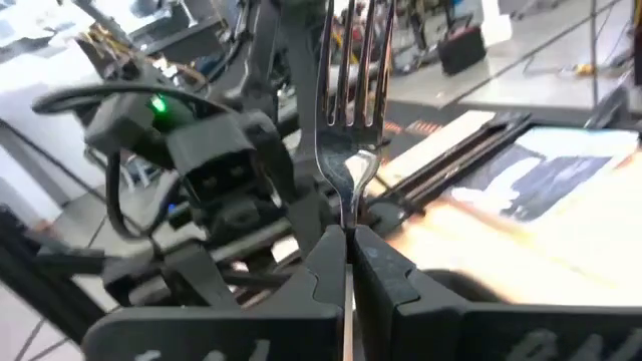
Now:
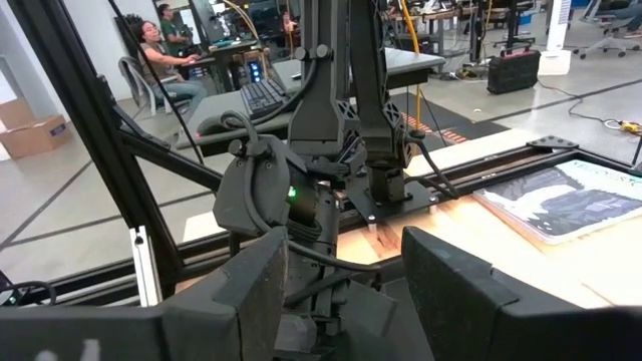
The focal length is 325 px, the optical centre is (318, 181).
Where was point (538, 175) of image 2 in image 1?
[500, 157]
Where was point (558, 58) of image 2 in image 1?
[498, 25]
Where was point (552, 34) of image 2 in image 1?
[485, 5]
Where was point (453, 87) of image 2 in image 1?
[411, 80]
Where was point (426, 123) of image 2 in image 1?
[396, 121]
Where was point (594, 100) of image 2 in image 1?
[544, 54]
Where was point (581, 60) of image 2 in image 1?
[520, 21]
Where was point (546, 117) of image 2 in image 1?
[505, 83]
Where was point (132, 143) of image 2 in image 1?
[58, 264]
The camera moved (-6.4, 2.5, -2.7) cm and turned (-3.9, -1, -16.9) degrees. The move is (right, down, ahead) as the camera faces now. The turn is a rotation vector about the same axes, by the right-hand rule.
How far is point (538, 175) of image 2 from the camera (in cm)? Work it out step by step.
Match in image 1: (500, 157)
Lens distortion: small
With the camera's turn undone = (500, 157) rotated by (3.9, 1, 16.9) degrees = (510, 190)
Parallax in x = 510 - 538 = -28 px
Pixels from centre = 510 - 318 = 192 px
Depth = (focal length × move right - pixels from centre × move ahead) / parallax = (325 × (-6.4) - 192 × (-2.7)) / (-28) = (-2080 - (-518.4)) / (-28) = -1561.6 / (-28) = 55.8 cm
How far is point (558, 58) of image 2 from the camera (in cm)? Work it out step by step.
Match in image 1: (498, 25)
Lens distortion: small
With the camera's turn undone = (498, 25) rotated by (3.9, 1, 16.9) degrees = (554, 59)
Parallax in x = 554 - 558 = -4 px, too small to triangulate
Depth ≈ 360.5 cm
